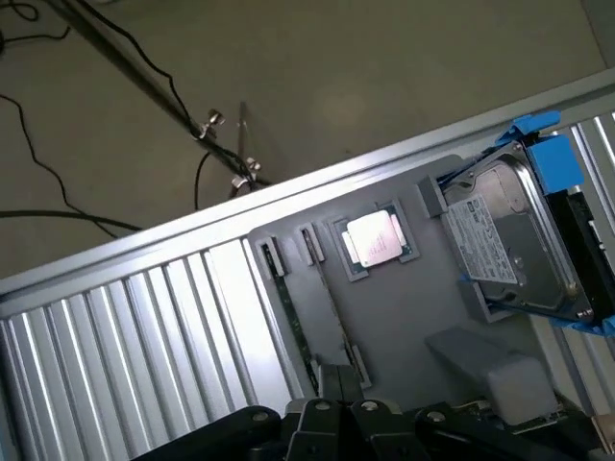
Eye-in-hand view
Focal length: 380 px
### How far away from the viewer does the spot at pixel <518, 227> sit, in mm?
211 mm

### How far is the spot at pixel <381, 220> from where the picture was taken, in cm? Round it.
32 cm

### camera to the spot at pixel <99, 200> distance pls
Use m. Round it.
1.24 m

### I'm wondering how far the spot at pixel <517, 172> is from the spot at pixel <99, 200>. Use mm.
1314 mm

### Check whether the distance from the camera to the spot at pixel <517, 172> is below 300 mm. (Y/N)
Y

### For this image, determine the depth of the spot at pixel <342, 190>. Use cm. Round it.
35 cm

